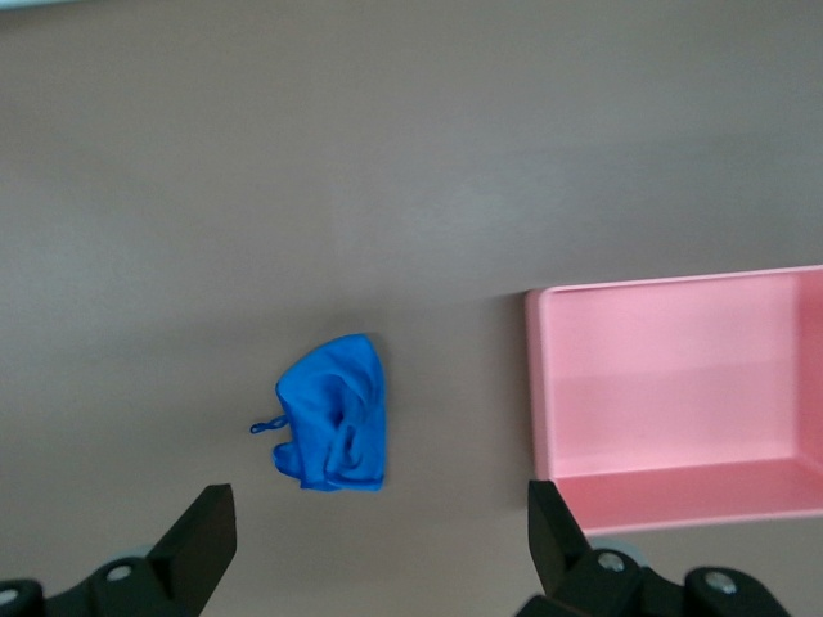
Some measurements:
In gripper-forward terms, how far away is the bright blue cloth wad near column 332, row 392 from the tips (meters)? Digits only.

0.374

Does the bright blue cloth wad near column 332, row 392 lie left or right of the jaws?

left

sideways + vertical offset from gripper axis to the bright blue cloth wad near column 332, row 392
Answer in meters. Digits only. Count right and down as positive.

-0.075, 0.074

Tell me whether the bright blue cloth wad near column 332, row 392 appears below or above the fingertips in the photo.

above

